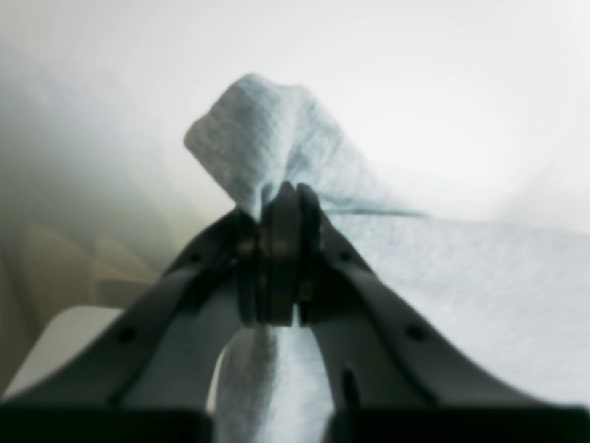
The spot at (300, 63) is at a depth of 37.6 centimetres.
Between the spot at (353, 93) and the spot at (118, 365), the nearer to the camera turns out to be the spot at (118, 365).
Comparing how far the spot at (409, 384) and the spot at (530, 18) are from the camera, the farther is the spot at (530, 18).
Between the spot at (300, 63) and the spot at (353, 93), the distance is 7.0 centimetres.
